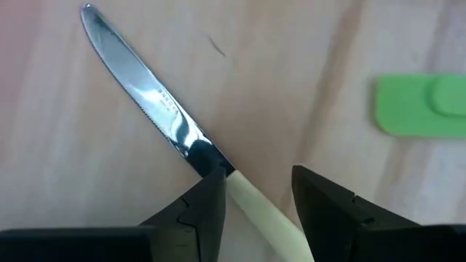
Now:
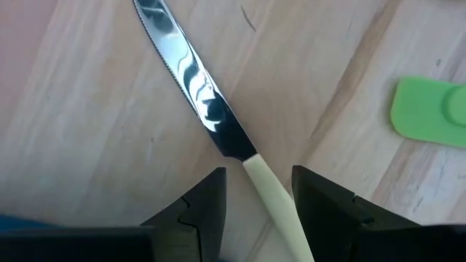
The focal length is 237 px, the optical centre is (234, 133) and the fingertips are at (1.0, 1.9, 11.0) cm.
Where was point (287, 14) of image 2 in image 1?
[254, 35]
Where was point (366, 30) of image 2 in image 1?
[335, 35]
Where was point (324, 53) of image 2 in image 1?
[296, 65]
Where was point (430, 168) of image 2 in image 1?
[429, 164]
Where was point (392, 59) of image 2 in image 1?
[367, 60]
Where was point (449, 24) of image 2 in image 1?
[418, 19]
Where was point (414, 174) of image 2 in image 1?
[413, 173]
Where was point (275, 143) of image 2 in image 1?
[262, 163]
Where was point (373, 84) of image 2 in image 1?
[353, 88]
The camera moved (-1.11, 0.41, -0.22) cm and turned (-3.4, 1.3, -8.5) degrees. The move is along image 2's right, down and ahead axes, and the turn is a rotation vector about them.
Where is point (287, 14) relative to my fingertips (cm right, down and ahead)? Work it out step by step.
Match in image 1: (254, 35)
Lens distortion: small
Corrected for the turn = (254, 35) rotated by (3.4, -1.3, 8.5) degrees = (265, 22)
Shift in x = 265 − 287 = -22 px
Pixels from centre = 265 − 234 = 31 px
Depth = (focal length × move right − pixels from centre × move ahead) ÷ shift = (237 × (-1.11) − 31 × (-0.22)) ÷ (-22) = (-263.07 − (-6.82)) ÷ (-22) = -256.25 ÷ (-22) = 11.6 cm
Right of the camera = (x − centre x) × depth ÷ focal length = (287 − 234) × 11.6 ÷ 237 = 2.6 cm
Down from the camera = (y − centre y) × depth ÷ focal length = (14 − 133) × 11.6 ÷ 237 = -5.8 cm
From the fingertips = (right, down, depth) − fingertips = (2.6, -5.8, 11.6) − (1.0, 1.9, 11.0) = (1.6, -7.7, 0.6) cm
Between the fingers? no
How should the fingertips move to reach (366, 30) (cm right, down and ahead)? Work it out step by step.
Match in image 1: (335, 35)
Lens distortion: small
Corrected for the turn = (335, 35) rotated by (3.4, -1.3, 8.5) degrees = (346, 35)
Shift in x = 346 − 366 = -20 px
Pixels from centre = 346 − 234 = 112 px
Depth = (focal length × move right − pixels from centre × move ahead) ÷ shift = (237 × (-1.11) − 112 × (-0.22)) ÷ (-20) = (-263.07 − (-24.64)) ÷ (-20) = -238.43 ÷ (-20) = 11.9 cm
Right of the camera = (x − centre x) × depth ÷ focal length = (366 − 234) × 11.9 ÷ 237 = 6.6 cm
Down from the camera = (y − centre y) × depth ÷ focal length = (30 − 133) × 11.9 ÷ 237 = -5.2 cm
From the fingertips = (right, down, depth) − fingertips = (6.6, -5.2, 11.9) − (1.0, 1.9, 11.0) = (5.6, -7.1, 0.9) cm
Between the fingers? no
